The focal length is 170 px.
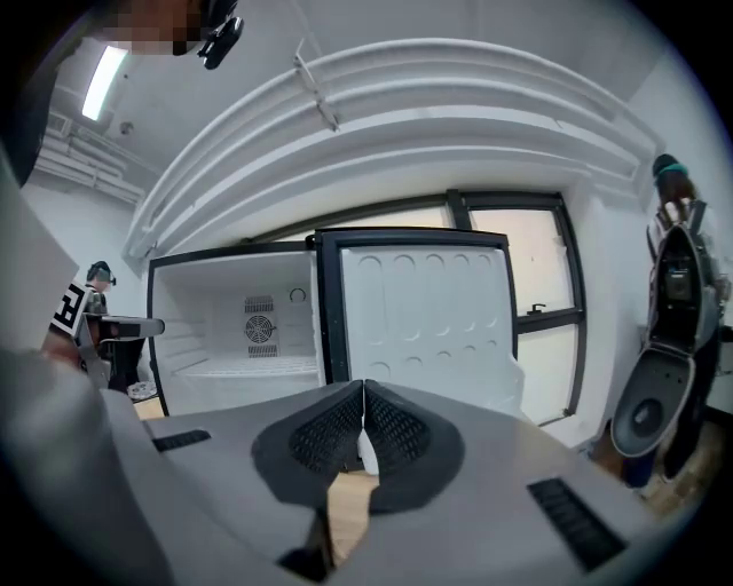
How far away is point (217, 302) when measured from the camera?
1.446ft

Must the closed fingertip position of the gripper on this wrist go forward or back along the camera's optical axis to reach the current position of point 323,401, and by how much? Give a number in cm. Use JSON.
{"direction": "back", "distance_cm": 3.0}

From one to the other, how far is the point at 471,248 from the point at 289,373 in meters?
0.456

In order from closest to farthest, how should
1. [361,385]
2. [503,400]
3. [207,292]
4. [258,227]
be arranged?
[361,385]
[503,400]
[207,292]
[258,227]

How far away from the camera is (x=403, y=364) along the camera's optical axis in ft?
0.934

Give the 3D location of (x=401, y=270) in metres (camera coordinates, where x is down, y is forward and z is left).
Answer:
(-0.044, 0.297, -0.062)

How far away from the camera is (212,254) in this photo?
0.890ft

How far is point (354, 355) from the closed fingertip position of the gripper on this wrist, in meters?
0.163

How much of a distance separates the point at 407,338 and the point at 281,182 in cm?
124.1

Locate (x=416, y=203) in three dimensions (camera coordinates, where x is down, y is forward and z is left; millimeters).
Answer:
(-613, 1037, -333)

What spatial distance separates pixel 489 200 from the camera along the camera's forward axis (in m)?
0.905

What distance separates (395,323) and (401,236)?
0.151 metres

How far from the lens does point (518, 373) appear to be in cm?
26.3

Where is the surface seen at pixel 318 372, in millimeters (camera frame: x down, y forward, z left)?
(149, 315, 91)

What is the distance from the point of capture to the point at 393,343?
11.23 inches

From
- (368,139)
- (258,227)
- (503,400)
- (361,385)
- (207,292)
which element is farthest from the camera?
(258,227)

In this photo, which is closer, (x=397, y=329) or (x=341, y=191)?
(x=397, y=329)

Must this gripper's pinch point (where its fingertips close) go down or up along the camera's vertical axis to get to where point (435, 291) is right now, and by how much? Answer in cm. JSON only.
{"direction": "up", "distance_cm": 6.2}

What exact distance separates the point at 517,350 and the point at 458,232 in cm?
28.3

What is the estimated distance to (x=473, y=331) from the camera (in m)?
0.305

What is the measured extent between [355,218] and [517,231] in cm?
110.9

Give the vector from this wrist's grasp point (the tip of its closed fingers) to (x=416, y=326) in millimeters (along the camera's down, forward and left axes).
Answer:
(1, 187, -95)

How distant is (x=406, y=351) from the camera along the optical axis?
28.7 centimetres

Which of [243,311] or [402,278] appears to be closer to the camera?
[402,278]

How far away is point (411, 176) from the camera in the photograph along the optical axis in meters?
0.849

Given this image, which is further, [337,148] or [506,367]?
[337,148]

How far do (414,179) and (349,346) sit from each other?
1011 mm
